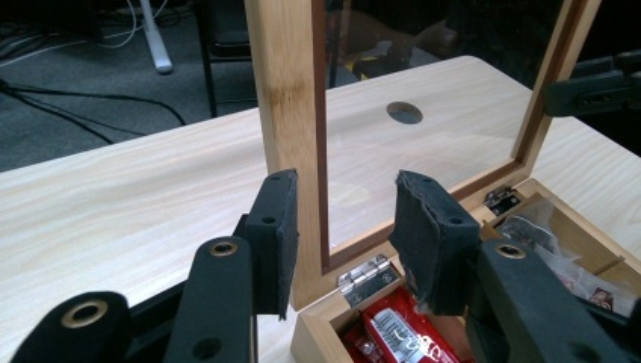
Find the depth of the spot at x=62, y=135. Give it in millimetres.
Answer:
1151 mm
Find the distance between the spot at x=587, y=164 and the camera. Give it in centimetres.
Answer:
41.6 cm
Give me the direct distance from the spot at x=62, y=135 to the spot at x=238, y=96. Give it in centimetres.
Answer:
65.8 cm
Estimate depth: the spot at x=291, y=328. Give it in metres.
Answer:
0.240 m
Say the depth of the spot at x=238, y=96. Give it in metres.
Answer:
1.443 m
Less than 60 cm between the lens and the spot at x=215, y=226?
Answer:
yes
